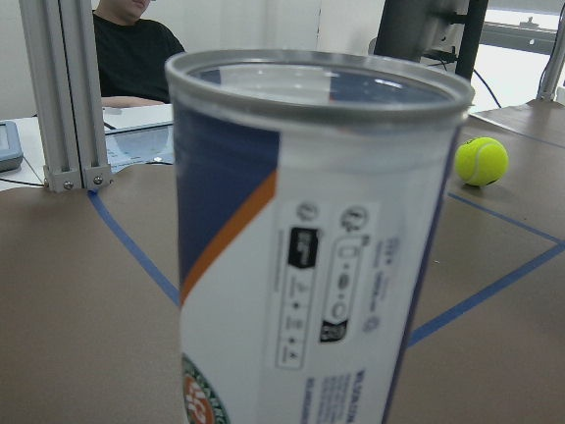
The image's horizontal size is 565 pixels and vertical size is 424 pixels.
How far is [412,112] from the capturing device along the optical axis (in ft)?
0.288

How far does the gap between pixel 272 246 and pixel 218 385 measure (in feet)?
0.165

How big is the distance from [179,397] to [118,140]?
736mm

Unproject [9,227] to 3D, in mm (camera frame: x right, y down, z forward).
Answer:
(-268, 15, 446)

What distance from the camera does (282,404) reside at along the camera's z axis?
11.7 centimetres

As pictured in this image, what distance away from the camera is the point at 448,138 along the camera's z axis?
95 mm

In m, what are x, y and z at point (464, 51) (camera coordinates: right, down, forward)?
(0.426, -0.375, 1.072)

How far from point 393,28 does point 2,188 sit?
0.785 metres

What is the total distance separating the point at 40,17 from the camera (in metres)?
0.439

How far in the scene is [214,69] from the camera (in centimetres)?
13.2

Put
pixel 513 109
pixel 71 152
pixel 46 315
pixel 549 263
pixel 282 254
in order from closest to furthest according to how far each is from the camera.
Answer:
1. pixel 282 254
2. pixel 46 315
3. pixel 549 263
4. pixel 71 152
5. pixel 513 109

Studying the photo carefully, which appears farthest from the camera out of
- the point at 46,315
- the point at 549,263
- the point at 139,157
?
the point at 139,157

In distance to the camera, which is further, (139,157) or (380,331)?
(139,157)

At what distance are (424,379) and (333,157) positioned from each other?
0.874ft

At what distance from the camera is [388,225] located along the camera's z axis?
9.7cm

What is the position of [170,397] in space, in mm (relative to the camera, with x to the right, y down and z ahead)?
(-69, 114, 279)

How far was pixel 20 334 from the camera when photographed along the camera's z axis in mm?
318

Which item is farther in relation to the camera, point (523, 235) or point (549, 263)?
point (523, 235)

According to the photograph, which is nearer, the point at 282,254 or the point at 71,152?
the point at 282,254

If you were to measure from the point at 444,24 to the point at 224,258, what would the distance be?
1146 mm

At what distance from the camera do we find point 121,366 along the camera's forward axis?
299 mm

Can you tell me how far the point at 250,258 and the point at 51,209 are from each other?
0.448m

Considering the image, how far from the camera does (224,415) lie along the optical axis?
0.127m
